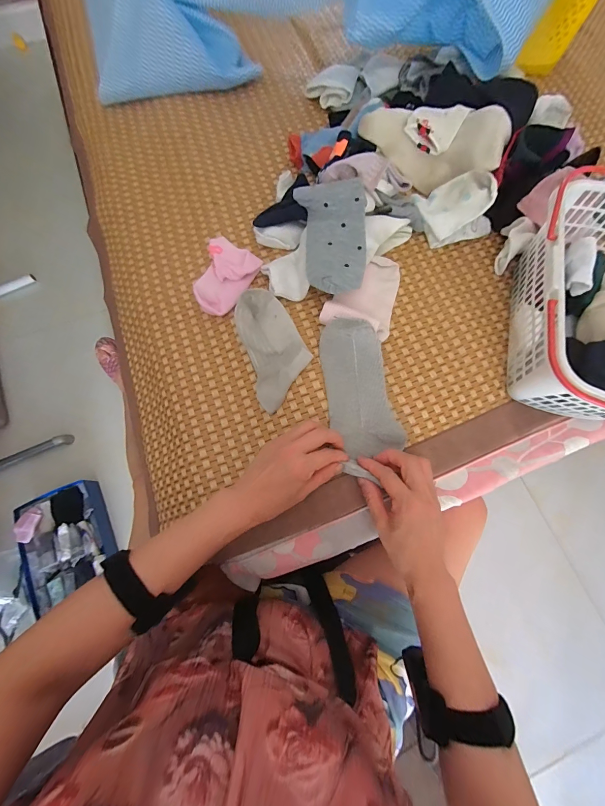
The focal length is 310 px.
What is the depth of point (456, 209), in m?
0.419
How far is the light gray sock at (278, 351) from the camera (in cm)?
40.7
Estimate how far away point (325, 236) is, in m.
0.377
